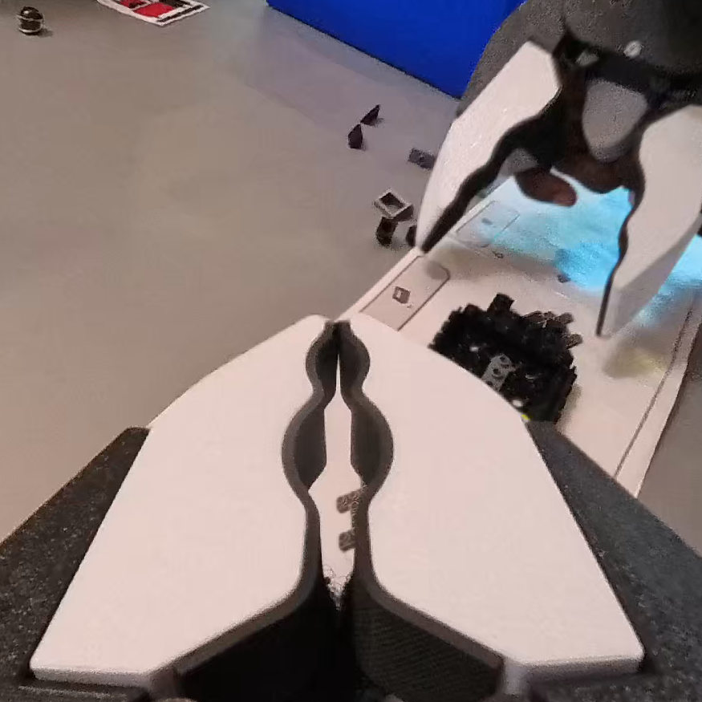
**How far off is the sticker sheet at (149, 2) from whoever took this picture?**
46 cm

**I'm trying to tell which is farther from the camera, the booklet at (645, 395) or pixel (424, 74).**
pixel (424, 74)

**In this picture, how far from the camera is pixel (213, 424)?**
10 cm

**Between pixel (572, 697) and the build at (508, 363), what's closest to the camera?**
pixel (572, 697)

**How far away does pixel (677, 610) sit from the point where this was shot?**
7 cm

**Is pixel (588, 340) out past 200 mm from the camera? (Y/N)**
Y

